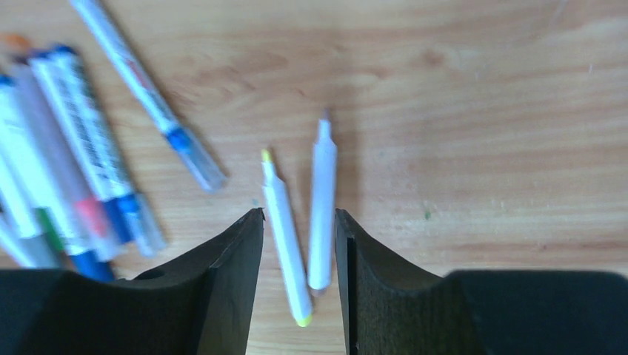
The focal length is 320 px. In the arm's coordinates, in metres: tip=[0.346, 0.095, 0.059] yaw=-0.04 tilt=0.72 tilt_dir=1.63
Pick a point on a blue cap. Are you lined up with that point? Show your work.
Blue cap: at (95, 269)
Spot straight below the gripper: (307, 197)
Gap right in the picture ≈ -0.136 m
Gap up in the picture ≈ -0.049 m
Picture right, in the arm's axes = (cos(yaw), sin(yaw)) = (cos(-0.04), sin(-0.04)) = (0.999, -0.040)
Picture up, in the arm's axes = (-sin(yaw), cos(yaw)) = (0.040, 0.999)
Move = gap right × picture right + gap up × picture up = -0.136 × (0.999, -0.040) + (-0.049) × (0.040, 0.999) = (-0.138, -0.044) m
Target = tip + move = (0.346, 0.095) + (-0.138, -0.044) = (0.208, 0.051) m
Length of the move = √((-0.138)² + (-0.044)²) = 0.145 m
Lined up (within 0.02 m)? 0.145 ≥ 0.02, so no
